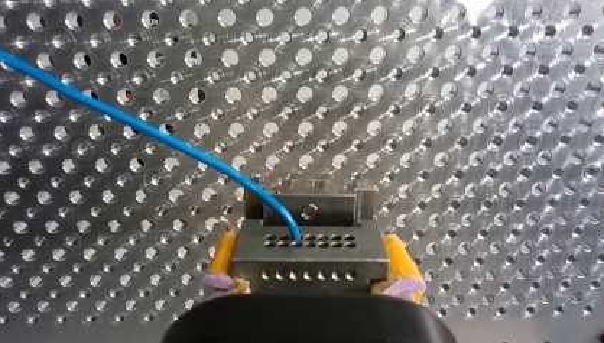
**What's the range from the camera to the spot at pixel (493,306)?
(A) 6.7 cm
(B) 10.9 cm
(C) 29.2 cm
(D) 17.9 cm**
(C)

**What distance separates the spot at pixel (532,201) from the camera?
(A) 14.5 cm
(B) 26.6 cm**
(B)

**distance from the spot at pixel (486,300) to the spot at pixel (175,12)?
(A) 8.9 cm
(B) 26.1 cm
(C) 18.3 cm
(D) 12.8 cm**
(B)

